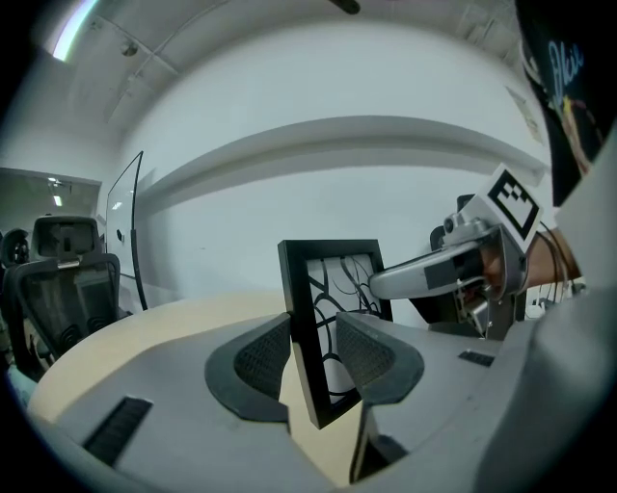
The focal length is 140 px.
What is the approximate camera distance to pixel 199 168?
0.705m

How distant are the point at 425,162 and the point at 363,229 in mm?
481

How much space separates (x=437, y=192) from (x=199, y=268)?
4.773ft

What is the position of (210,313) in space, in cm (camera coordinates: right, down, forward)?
(-39.1, 26.7, 47.7)

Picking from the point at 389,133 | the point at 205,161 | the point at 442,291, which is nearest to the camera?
the point at 442,291

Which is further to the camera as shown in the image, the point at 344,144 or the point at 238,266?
the point at 238,266

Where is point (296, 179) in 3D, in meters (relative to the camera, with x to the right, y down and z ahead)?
(-0.067, -0.325, 0.674)

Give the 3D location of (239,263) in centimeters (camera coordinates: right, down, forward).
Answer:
(-39.5, 9.9, 76.6)

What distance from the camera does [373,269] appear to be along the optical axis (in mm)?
129

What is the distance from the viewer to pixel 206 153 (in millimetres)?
593

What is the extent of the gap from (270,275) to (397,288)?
0.687 meters

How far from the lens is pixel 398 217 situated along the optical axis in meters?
0.594

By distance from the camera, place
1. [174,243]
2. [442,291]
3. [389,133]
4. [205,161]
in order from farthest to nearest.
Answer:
[174,243] → [205,161] → [389,133] → [442,291]

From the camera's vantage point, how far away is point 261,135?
1.803 feet

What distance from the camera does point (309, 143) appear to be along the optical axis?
0.647 m

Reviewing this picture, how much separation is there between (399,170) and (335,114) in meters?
0.386

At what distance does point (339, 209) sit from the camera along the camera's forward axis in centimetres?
64.3

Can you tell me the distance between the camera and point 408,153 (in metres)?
0.563

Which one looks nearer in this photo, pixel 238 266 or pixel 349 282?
pixel 349 282

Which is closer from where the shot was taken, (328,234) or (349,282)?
(349,282)

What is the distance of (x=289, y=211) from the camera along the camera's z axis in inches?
27.11

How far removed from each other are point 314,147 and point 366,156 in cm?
25.8

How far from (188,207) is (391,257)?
1.282 metres
